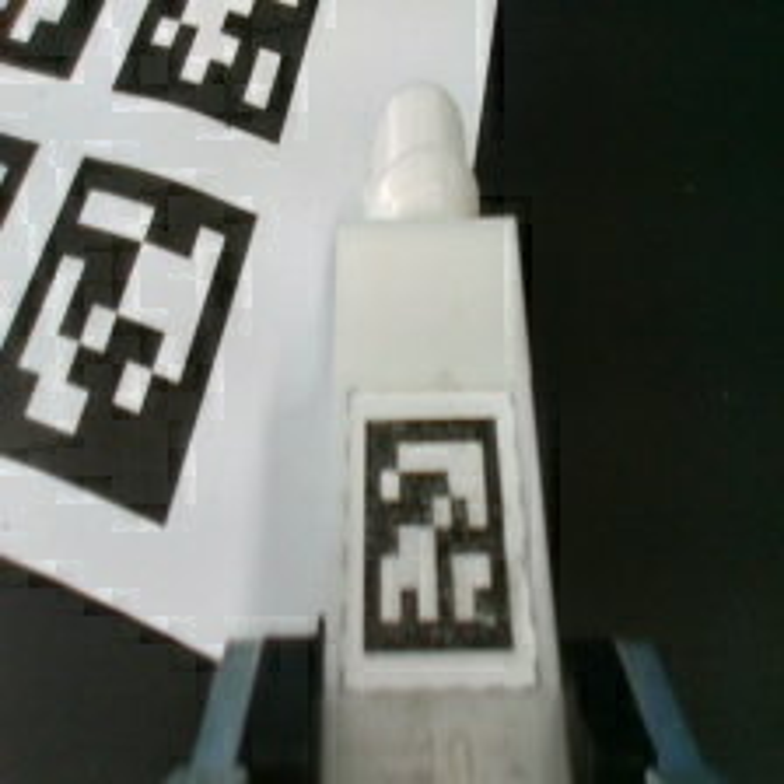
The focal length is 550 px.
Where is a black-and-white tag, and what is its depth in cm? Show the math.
Pixel: (106, 358)
Edge pixels: (21, 303), (210, 366)
Size in the image = √((210 - 21)² + (366 - 303)²) = 199 px
Actual size ≈ 4.7 cm
Distance from the camera = focal length × actual size / size in the image = 550 × 4.7 / 199 = 13.0 cm
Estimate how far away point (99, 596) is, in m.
0.11
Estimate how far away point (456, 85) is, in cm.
14.9
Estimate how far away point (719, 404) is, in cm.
11.7
